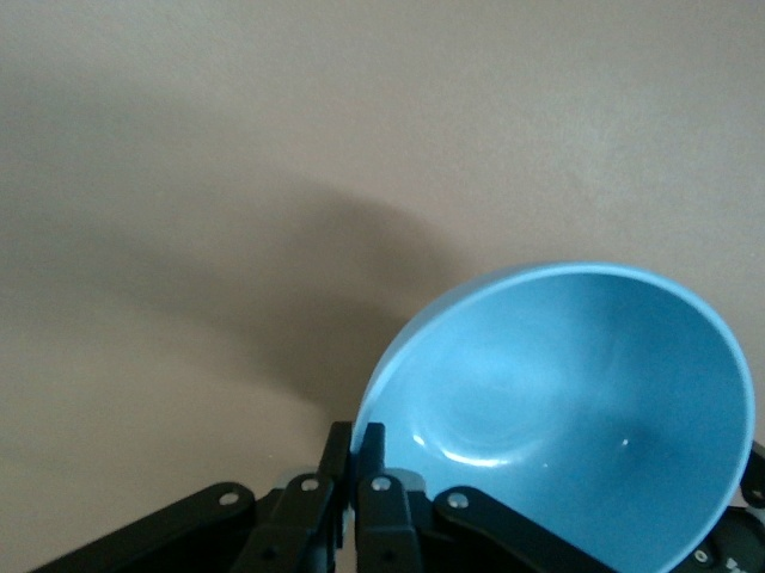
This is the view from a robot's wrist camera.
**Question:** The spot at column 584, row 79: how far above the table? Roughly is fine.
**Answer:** 0 inches

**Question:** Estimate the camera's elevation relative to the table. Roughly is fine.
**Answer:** 11 inches

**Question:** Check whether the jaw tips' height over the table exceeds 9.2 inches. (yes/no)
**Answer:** no

